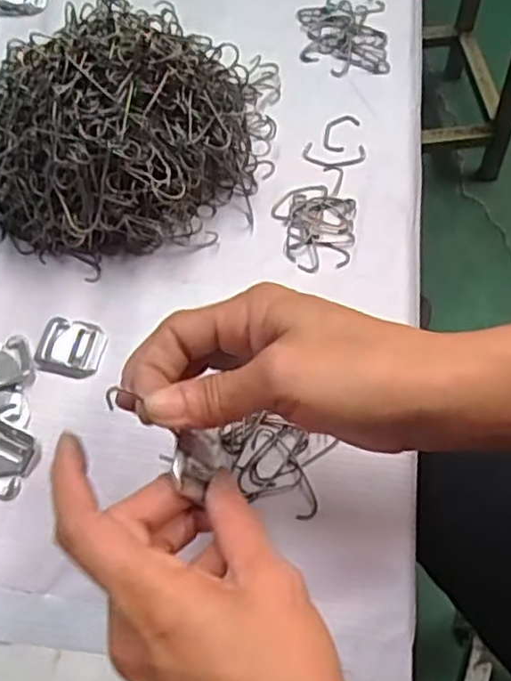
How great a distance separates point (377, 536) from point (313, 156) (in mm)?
235

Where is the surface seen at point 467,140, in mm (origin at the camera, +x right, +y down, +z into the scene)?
(409, -386, 1304)

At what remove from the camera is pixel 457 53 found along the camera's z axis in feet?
4.72

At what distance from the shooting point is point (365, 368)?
244 millimetres

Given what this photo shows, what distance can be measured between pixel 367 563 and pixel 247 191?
0.740ft

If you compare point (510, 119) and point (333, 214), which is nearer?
point (333, 214)

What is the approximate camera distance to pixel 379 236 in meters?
0.41

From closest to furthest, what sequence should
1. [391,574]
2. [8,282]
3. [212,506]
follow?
[212,506] < [391,574] < [8,282]

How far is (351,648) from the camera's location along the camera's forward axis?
32.3 centimetres

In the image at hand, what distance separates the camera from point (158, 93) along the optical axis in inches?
14.95

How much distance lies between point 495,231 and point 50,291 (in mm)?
1145

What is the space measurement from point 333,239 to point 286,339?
0.592ft

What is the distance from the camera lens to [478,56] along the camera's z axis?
4.339ft

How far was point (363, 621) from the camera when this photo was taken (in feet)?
1.08

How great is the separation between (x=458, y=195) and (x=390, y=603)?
1.19 m

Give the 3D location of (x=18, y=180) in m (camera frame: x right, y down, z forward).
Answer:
(-0.133, -0.090, 0.383)

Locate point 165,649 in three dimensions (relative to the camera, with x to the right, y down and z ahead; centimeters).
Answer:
(-2.8, 9.5, 22.3)

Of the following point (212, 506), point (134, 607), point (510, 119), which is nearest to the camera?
point (134, 607)

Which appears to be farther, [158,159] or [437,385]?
[158,159]

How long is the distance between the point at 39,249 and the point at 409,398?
266 mm

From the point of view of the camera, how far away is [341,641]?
323mm

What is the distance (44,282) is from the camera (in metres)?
0.41

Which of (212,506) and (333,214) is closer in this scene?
(212,506)
